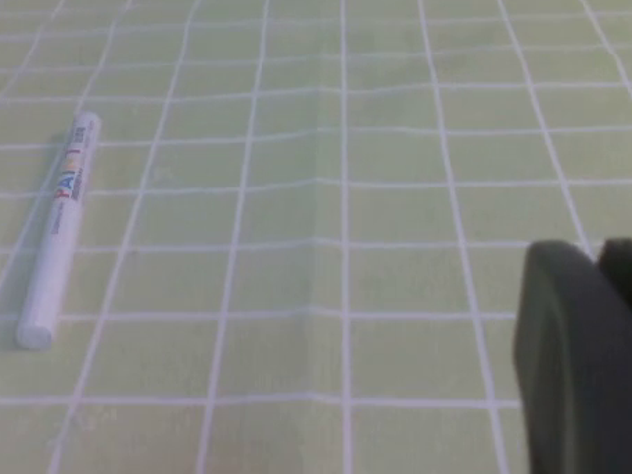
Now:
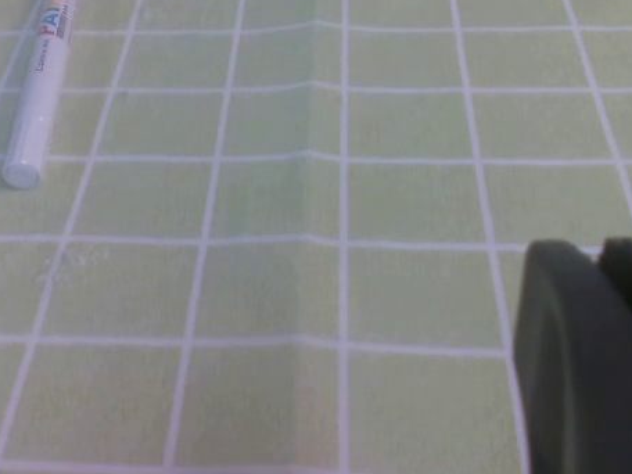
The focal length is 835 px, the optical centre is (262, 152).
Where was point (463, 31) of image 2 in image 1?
[456, 186]
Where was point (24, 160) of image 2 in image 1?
[37, 322]
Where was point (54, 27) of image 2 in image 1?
[69, 190]
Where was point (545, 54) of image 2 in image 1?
[535, 207]
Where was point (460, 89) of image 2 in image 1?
[456, 244]
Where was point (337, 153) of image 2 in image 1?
[339, 308]
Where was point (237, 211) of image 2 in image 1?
[243, 369]
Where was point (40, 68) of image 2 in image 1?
[55, 229]
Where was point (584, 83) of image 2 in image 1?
[574, 236]
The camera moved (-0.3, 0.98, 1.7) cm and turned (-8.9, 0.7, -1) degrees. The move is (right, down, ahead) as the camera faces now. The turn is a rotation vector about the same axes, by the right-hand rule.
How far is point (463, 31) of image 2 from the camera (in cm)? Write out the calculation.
In image 1: (456, 186)
Lens distortion: small
With the camera's turn undone = (456, 186) rotated by (8.9, -0.7, 1) degrees = (447, 59)
Disparity in y = 59 - 31 = 28 px
Pixels from centre = 59 - 152 = -93 px
Depth = (focal length · move down - pixels from centre · move ahead) / disparity = (835 · 0.98 - (-93) · 1.7) / 28 = (818.3 - (-158.1)) / 28 = 976.4 / 28 = 34.9 cm
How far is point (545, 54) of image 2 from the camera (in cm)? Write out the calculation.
In image 1: (535, 207)
Lens distortion: small
With the camera's turn undone = (535, 207) rotated by (8.9, -0.7, 1) degrees = (524, 82)
Disparity in y = 82 - 54 = 28 px
Pixels from centre = 82 - 152 = -70 px
Depth = (focal length · move down - pixels from centre · move ahead) / disparity = (835 · 0.98 - (-70) · 1.7) / 28 = (818.3 - (-119)) / 28 = 937.3 / 28 = 33.5 cm
